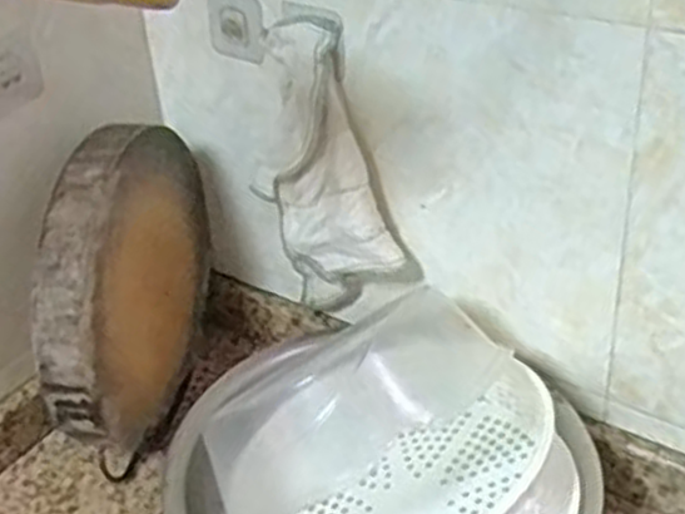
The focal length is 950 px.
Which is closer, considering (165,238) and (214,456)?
(214,456)

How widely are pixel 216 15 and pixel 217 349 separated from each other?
1.030 feet

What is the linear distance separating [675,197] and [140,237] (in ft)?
1.315

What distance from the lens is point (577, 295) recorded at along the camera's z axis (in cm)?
71.4

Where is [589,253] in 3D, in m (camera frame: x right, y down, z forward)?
(0.175, -0.003, 0.694)

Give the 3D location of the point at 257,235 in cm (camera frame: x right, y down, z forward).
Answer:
(-7.9, -2.0, 88.6)

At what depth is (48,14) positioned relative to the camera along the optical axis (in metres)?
0.740

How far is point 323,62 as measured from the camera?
72.7cm

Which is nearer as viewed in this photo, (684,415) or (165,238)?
(684,415)

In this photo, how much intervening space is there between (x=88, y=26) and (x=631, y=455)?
550 mm

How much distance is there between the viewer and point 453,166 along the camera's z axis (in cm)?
72.5

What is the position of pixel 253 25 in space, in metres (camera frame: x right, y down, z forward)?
(-0.073, -0.189, 0.772)

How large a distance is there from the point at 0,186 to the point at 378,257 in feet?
1.006

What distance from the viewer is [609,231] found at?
674mm

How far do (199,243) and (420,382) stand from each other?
293mm

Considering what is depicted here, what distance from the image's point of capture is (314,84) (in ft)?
2.394

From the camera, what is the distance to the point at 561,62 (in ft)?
2.071

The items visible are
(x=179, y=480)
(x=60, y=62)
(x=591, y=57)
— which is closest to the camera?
(x=591, y=57)

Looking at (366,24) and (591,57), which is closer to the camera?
(591,57)

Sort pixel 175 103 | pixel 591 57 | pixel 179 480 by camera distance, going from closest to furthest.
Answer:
pixel 591 57 < pixel 179 480 < pixel 175 103

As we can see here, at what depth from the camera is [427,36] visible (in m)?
0.683

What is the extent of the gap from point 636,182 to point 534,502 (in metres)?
0.217

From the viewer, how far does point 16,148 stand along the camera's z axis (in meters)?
0.752
